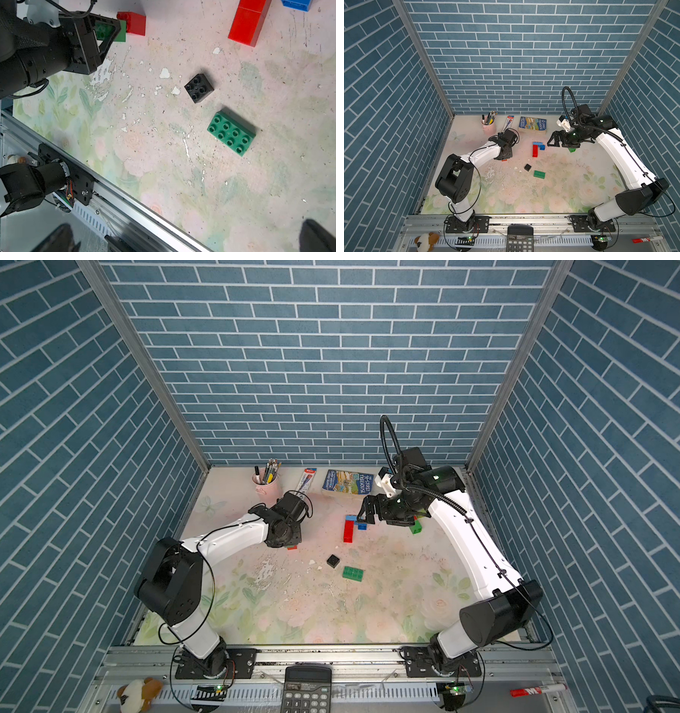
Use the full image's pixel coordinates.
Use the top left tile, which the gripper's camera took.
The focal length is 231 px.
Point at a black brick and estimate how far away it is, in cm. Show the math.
Pixel: (198, 87)
Opposite edges: (189, 95), (208, 79)
Apparent span = sqrt((208 - 189)^2 + (95 - 79)^2) = 25 px
Real span ≈ 3.7 cm
Distance from the camera = focal length * real span / apparent span = 231 * 3.7 / 25 = 34.2 cm
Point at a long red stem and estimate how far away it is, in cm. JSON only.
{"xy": [251, 9], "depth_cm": 29.6}
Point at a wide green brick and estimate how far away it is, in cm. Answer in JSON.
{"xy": [231, 132], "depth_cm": 33.6}
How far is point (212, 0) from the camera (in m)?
0.354
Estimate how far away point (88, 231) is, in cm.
55.0
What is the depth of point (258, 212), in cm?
35.0
